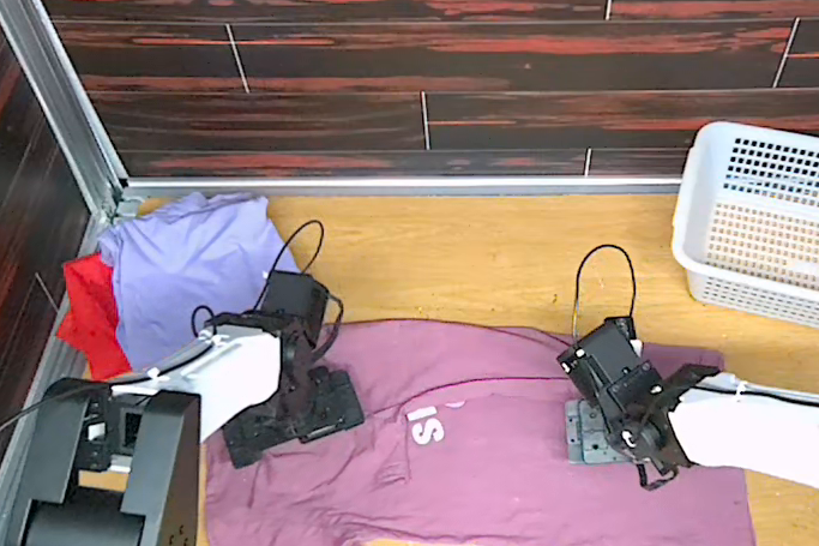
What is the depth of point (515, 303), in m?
1.118
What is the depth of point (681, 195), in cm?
108.1
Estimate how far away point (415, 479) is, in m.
0.952
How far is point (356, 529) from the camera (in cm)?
89.0
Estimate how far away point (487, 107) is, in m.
1.170
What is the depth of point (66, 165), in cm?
118.0
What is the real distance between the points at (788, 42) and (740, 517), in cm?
56.8
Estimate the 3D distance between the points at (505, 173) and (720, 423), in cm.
69.6
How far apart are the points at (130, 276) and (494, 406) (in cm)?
45.8
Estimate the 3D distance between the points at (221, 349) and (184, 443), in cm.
14.4
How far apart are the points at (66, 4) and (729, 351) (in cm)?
88.4
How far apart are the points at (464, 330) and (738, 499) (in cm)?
36.1
